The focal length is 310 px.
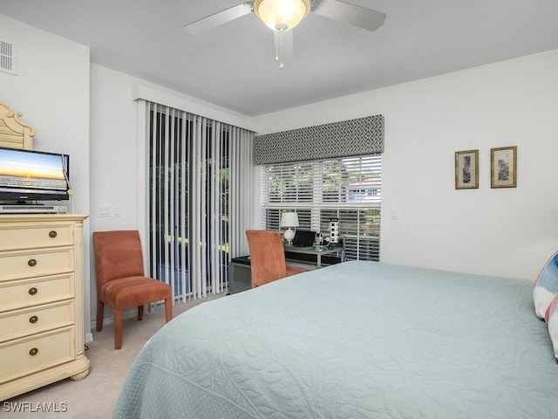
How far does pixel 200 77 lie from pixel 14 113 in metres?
1.66

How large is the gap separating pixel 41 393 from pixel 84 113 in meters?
2.16

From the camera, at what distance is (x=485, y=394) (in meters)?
0.73

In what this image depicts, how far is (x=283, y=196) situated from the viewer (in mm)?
4523

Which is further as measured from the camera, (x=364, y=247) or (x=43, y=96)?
(x=364, y=247)

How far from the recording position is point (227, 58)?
289 cm

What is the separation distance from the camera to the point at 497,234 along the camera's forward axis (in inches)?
115

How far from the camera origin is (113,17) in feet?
7.42

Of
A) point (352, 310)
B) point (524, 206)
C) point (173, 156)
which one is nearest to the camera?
point (352, 310)

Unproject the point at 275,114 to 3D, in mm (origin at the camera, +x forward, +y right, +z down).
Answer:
(4531, -57, -1375)

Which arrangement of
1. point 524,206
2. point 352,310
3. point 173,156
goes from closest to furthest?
1. point 352,310
2. point 524,206
3. point 173,156

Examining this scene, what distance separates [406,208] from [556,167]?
4.19ft

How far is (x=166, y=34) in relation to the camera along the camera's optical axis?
2.48 metres

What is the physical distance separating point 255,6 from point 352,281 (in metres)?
1.60

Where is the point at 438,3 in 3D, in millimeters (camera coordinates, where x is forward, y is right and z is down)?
(2061, 1057, -1363)

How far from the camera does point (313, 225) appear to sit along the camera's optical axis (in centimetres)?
425

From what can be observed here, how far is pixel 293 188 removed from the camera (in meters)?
4.43

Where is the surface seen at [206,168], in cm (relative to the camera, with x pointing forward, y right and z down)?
(405, -95, -53)

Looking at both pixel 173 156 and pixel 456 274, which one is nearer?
pixel 456 274

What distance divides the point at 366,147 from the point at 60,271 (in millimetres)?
3111

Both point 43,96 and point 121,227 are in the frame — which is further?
point 121,227

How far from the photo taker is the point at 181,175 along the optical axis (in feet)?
12.2

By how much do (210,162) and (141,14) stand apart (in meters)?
2.04
